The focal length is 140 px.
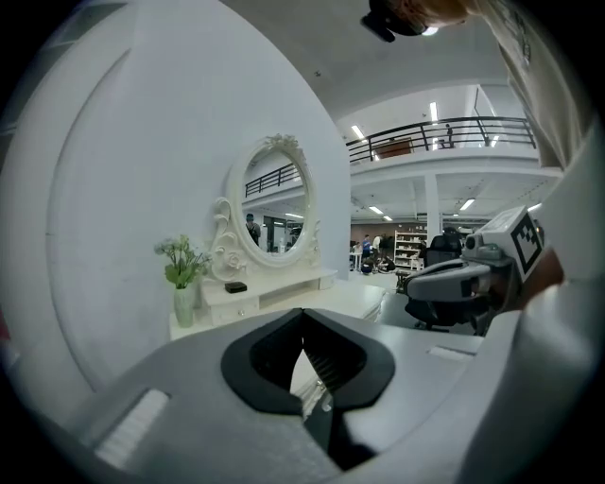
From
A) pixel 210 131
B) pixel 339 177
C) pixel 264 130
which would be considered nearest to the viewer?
pixel 210 131

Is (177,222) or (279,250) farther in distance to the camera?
(279,250)

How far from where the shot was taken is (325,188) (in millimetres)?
1049

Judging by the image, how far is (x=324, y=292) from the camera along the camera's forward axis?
2.495 feet

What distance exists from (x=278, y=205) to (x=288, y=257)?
288 mm

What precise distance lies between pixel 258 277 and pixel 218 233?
0.863 ft

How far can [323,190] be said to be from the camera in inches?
40.60

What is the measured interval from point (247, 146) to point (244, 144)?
0.054ft

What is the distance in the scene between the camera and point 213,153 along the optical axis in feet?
1.592

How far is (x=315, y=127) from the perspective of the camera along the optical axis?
3.169ft

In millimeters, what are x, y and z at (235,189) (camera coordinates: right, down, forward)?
(-267, -204, 522)

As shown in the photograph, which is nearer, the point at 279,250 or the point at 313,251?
the point at 279,250

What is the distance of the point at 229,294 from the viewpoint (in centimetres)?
43.2

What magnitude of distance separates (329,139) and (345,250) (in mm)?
1033

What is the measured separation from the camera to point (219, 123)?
0.479 meters

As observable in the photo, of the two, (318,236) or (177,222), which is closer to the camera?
(177,222)

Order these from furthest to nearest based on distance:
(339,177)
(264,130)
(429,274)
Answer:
(339,177)
(264,130)
(429,274)

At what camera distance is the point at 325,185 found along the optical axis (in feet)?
3.440

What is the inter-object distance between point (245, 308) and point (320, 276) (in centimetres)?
44.4

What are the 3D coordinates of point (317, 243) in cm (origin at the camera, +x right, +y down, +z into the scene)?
(9.6, 2.0, 94.1)

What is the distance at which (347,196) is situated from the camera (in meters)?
1.344

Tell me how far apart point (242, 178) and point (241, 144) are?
0.641ft

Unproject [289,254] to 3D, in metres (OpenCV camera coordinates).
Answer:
(-0.071, 0.079, 0.772)
